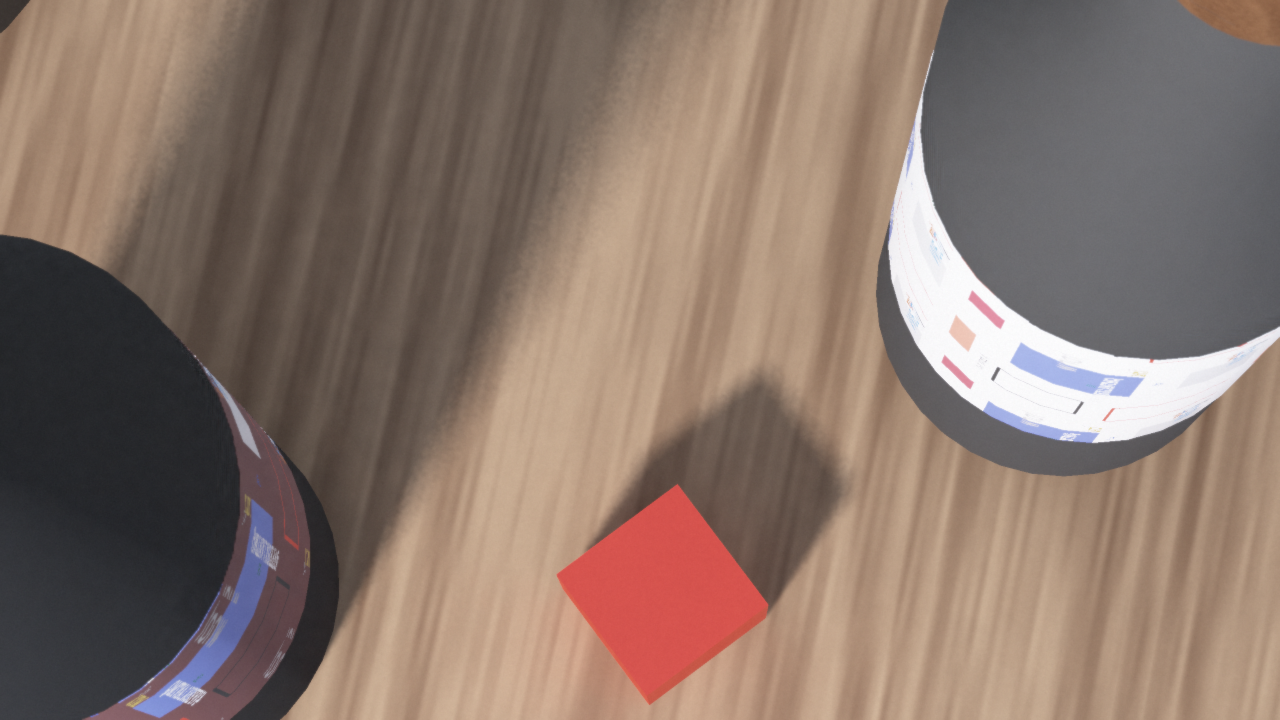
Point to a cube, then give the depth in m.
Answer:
(663,594), 0.511 m

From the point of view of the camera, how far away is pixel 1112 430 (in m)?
0.485

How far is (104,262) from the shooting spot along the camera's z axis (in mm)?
545

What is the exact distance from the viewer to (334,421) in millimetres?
540

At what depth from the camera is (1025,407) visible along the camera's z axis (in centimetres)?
47.8

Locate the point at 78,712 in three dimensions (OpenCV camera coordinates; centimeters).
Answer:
(-6.9, 4.4, 41.0)

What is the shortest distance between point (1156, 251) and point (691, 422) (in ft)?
0.536

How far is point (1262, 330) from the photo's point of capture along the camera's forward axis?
41.6cm

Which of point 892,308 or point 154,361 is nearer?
point 154,361

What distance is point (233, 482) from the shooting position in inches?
16.43

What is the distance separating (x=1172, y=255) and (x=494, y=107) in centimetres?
18.6

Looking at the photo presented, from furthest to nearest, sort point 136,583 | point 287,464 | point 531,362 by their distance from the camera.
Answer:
1. point 531,362
2. point 287,464
3. point 136,583

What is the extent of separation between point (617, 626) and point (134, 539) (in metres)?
0.139

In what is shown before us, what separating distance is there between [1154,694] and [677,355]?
0.094 meters

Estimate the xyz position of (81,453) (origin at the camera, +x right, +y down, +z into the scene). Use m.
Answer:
(-0.062, 0.010, 0.371)

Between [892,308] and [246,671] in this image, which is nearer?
[246,671]

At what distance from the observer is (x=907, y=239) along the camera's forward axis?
46.6cm

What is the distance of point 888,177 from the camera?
1.788 feet
